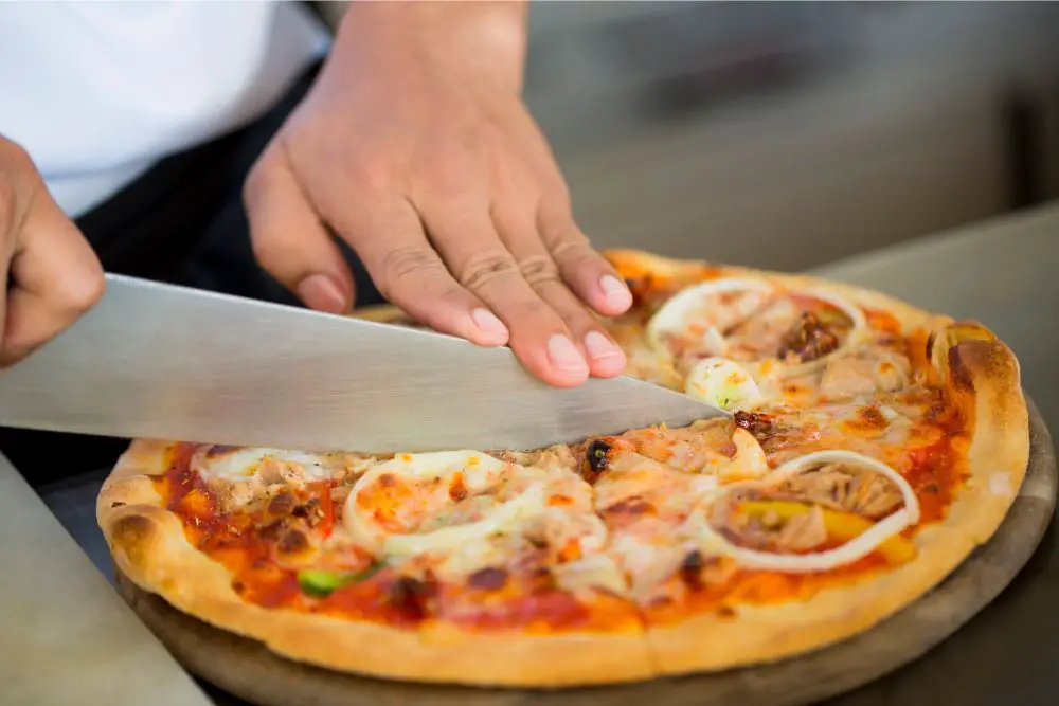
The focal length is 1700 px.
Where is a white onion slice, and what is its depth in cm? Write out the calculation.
Location: (817, 558)
Opposite edges: (702, 545), (918, 501)
Span in pixels = sqrt((918 - 702)^2 + (545 - 501)^2) = 220 px
Real span ≈ 6.8 cm
Distance = focal length * real span / span in pixels = 1700 * 6.8 / 220 = 52.5 cm
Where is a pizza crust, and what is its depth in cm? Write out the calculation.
Location: (631, 650)
Opposite edges: (142, 586), (1019, 485)
Span in pixels = sqrt((1019 - 142)^2 + (586 - 485)^2) = 883 px
Real span ≈ 26.4 cm
Distance = focal length * real span / span in pixels = 1700 * 26.4 / 883 = 50.8 cm
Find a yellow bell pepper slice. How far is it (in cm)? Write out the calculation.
Location: (837, 525)
Opposite edges: (739, 504), (915, 553)
Span in pixels = sqrt((915 - 739)^2 + (553 - 504)^2) = 183 px
Real span ≈ 5.7 cm
Distance = focal length * real span / span in pixels = 1700 * 5.7 / 183 = 53.0 cm
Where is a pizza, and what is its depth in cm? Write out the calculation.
Location: (612, 510)
Opposite edges: (142, 586), (1025, 428)
Span in pixels = sqrt((1025 - 142)^2 + (586 - 428)^2) = 897 px
Real span ≈ 29.1 cm
Distance = focal length * real span / span in pixels = 1700 * 29.1 / 897 = 55.2 cm
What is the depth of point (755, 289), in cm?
68.7
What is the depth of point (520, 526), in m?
0.55
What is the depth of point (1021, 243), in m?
0.77
